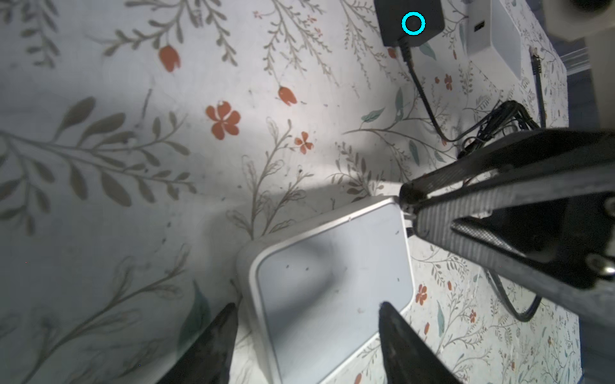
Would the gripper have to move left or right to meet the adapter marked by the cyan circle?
Should be right.
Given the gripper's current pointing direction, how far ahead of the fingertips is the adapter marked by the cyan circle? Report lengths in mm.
Around 128 mm to go.
